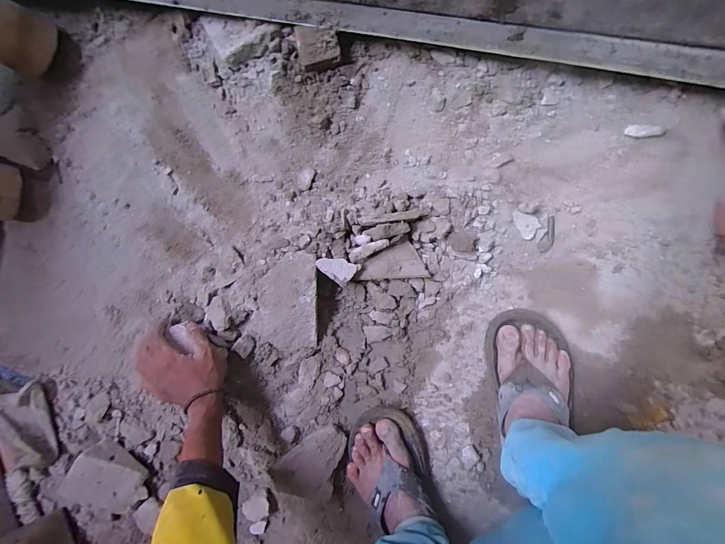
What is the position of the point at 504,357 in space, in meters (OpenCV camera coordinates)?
(0.204, 0.124, 0.468)

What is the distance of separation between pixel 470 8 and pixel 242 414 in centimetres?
65.1

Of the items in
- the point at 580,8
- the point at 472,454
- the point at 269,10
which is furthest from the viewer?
the point at 472,454

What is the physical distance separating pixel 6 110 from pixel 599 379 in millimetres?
1046

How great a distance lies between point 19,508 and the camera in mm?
572

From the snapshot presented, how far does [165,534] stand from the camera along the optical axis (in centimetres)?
34.0

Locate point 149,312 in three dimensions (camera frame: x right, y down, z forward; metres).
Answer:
(-0.338, 0.064, 0.526)

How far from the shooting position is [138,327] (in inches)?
21.19

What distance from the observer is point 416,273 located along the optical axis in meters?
0.47

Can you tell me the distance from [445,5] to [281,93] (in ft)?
0.80

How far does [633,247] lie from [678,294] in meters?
0.09

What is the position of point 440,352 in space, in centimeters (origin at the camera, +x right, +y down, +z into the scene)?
(12.1, 12.5, 50.7)

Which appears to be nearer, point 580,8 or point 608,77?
point 580,8

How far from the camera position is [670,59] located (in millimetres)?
391

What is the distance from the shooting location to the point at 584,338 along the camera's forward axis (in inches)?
18.95

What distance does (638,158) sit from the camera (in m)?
0.46

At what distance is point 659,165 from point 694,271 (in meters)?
0.16

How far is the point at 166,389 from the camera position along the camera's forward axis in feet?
1.52

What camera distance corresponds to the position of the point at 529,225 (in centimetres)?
47.1

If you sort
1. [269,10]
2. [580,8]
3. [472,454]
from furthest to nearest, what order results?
[472,454] → [269,10] → [580,8]

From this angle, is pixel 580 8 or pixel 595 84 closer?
pixel 580 8

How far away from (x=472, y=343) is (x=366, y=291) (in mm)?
184
